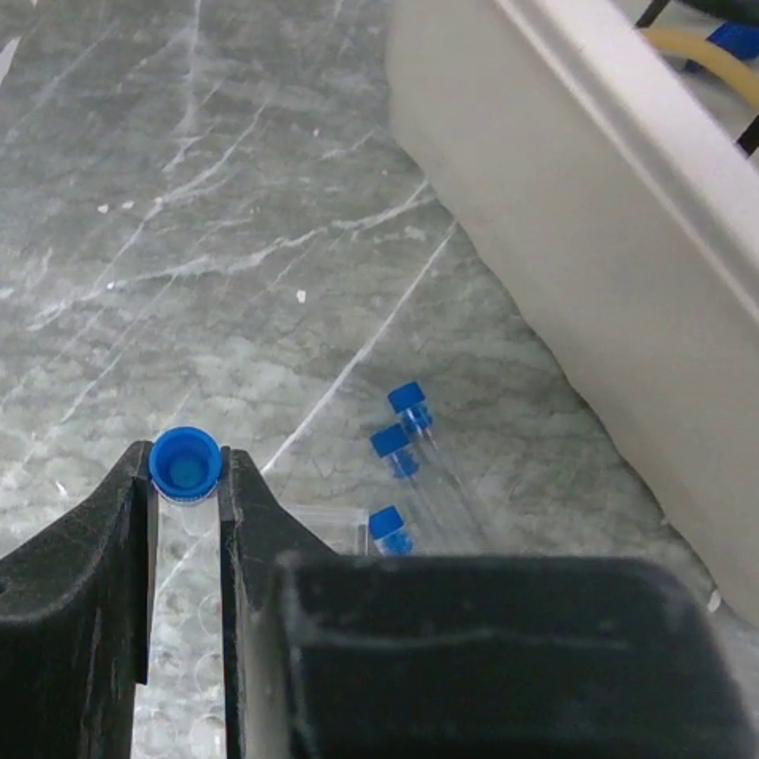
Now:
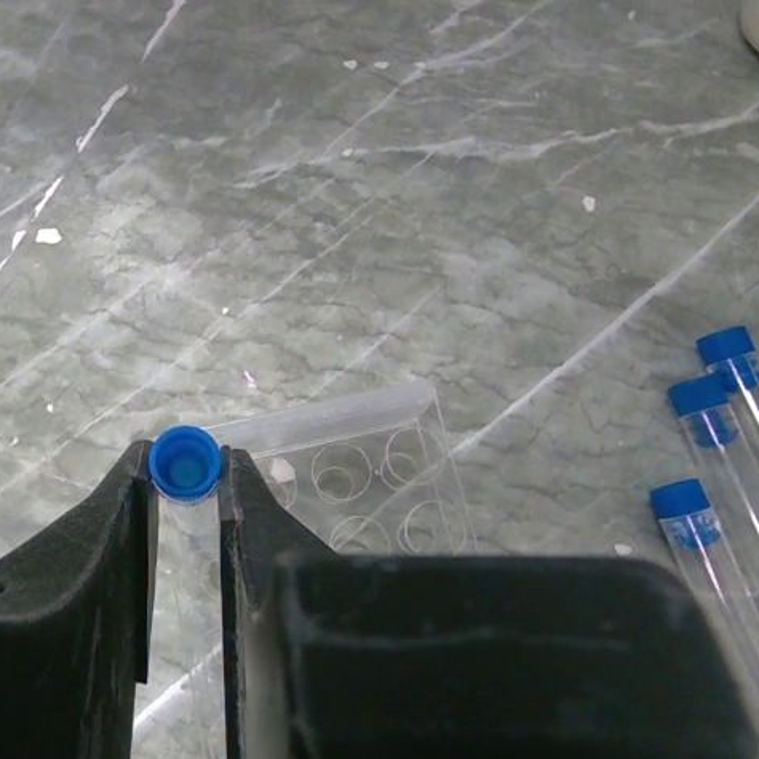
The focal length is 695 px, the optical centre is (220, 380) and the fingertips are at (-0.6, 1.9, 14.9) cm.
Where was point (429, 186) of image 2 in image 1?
[177, 302]
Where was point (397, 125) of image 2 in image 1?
[146, 255]
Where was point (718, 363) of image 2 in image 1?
[402, 412]
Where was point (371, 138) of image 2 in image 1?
[128, 269]
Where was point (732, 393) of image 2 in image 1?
[413, 434]
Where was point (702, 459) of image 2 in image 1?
[400, 487]
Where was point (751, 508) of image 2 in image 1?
[438, 517]
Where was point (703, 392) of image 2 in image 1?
[395, 435]
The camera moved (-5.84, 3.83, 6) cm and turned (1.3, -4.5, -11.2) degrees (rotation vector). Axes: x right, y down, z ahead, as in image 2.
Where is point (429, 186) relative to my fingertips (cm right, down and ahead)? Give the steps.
Match in image 1: (177, 302)
Lens distortion: small
With the camera's turn undone = (177, 302) rotated by (-1.3, 4.5, 11.2) degrees = (246, 316)
Shift in x = 246 - 429 = -183 px
Pixels from centre = 246 - 220 = 26 px
Depth = (focal length * move right - pixels from centre * move ahead) / shift = (695 * (-5.84) - 26 * 6) / (-183) = (-4058.8 - 156) / (-183) = -4214.8 / (-183) = 23.0 cm
Right of the camera = (x - centre x) * depth / focal length = (429 - 220) * 23.0 / 695 = 6.9 cm
Down from the camera = (y - centre y) * depth / focal length = (186 - 380) * 23.0 / 695 = -6.4 cm
Offset = (right, down, depth) - fingertips = (6.9, -6.4, 23.0) - (-0.6, 1.9, 14.9) = (7.5, -8.3, 8.1) cm
Would the fingertips close on that exact spot? no
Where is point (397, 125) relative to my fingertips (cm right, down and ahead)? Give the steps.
Match in image 1: (146, 255)
Lens distortion: small
With the camera's turn undone = (146, 255) rotated by (-1.3, 4.5, 11.2) degrees = (225, 265)
Shift in x = 225 - 397 = -172 px
Pixels from centre = 225 - 220 = 5 px
Depth = (focal length * move right - pixels from centre * move ahead) / shift = (695 * (-5.84) - 5 * 6) / (-172) = (-4058.8 - 30) / (-172) = -4088.8 / (-172) = 23.8 cm
Right of the camera = (x - centre x) * depth / focal length = (397 - 220) * 23.8 / 695 = 6.1 cm
Down from the camera = (y - centre y) * depth / focal length = (125 - 380) * 23.8 / 695 = -8.7 cm
Offset = (right, down, depth) - fingertips = (6.1, -8.7, 23.8) - (-0.6, 1.9, 14.9) = (6.7, -10.6, 8.9) cm
Would the fingertips close on that exact spot? no
